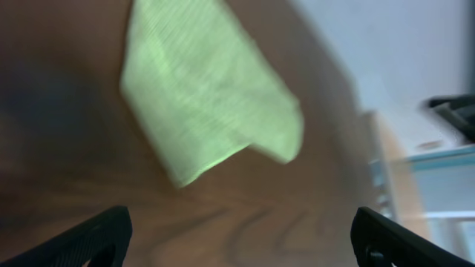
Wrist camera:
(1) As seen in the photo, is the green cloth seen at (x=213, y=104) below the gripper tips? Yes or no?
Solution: No.
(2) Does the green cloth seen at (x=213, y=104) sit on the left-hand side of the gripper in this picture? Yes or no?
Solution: yes
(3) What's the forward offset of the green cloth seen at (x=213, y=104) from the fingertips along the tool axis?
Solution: Approx. 7.2 inches.
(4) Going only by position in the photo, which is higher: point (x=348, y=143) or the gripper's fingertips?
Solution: Point (x=348, y=143).
